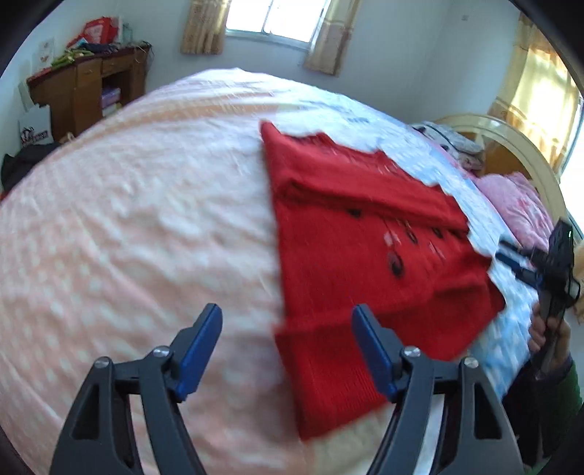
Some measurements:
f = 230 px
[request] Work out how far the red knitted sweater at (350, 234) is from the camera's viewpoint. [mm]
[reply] 229 mm
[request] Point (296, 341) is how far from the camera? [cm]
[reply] 13.8 cm
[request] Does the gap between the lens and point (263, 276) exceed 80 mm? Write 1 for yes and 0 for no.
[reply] 1
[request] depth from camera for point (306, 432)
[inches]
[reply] 4.2 in
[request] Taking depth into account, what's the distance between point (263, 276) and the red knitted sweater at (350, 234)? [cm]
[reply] 10.9 cm
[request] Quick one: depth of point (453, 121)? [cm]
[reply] 125.3 cm
